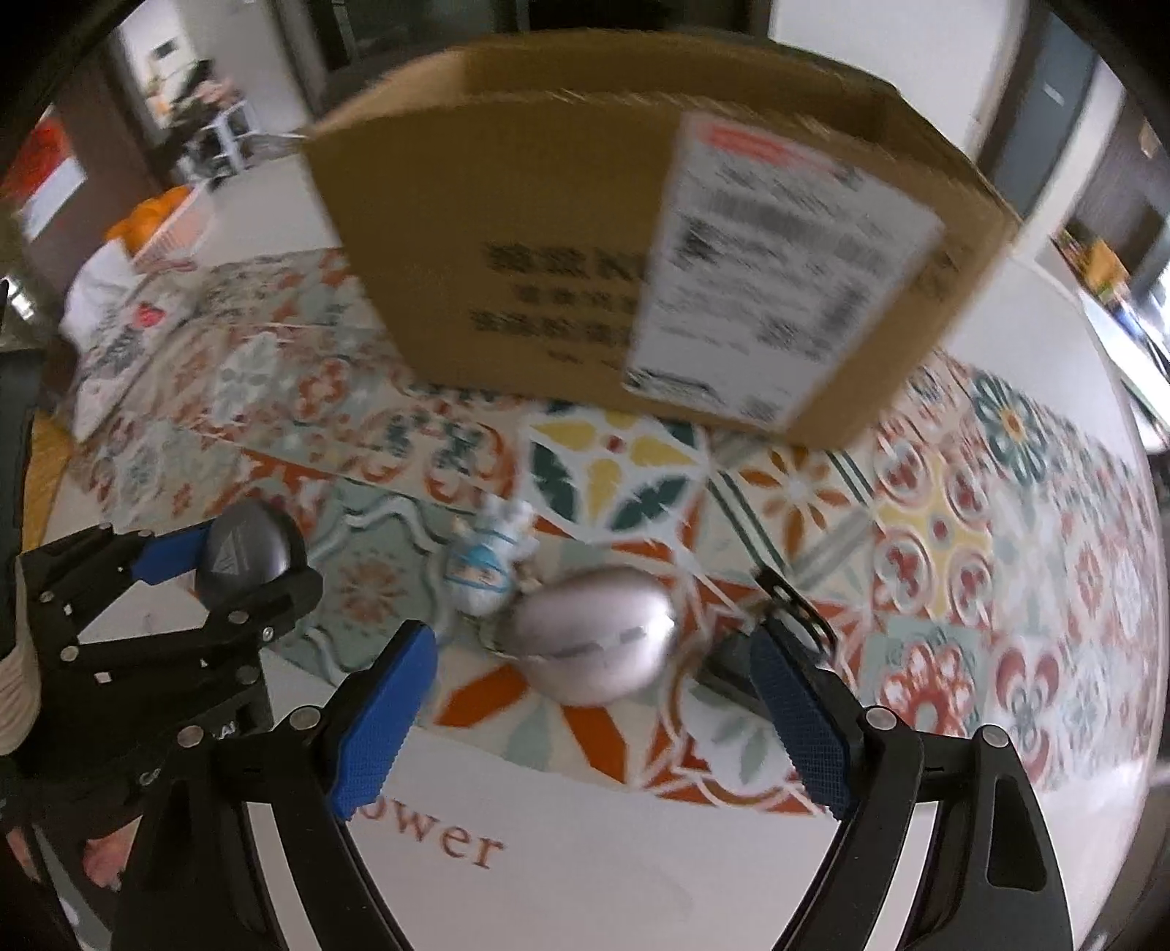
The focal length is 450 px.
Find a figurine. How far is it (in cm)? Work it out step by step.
Pixel: (485, 553)
Edge pixels: (449, 548), (518, 562)
Apparent size = sqrt((518 - 449)^2 + (562 - 548)^2) = 70 px
Actual size: about 2.9 cm
Distance from the camera = focal length * actual size / apparent size = 450 * 2.9 / 70 = 18.6 cm
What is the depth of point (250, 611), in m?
0.113
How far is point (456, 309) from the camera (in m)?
0.168
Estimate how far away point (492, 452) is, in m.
0.218
